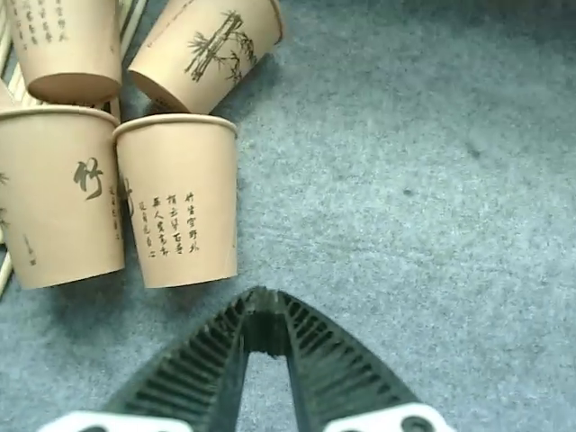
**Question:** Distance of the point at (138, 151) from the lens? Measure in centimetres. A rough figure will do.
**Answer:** ~21 cm

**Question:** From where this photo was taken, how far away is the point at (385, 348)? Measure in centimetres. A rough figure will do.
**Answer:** ~27 cm

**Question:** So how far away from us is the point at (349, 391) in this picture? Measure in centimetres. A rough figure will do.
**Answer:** ~9 cm

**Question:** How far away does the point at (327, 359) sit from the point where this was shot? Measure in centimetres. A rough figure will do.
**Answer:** ~9 cm

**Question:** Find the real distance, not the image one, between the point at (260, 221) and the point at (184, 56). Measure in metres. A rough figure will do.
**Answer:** ~0.11 m

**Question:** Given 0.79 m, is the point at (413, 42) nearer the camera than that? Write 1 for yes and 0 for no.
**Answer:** 1

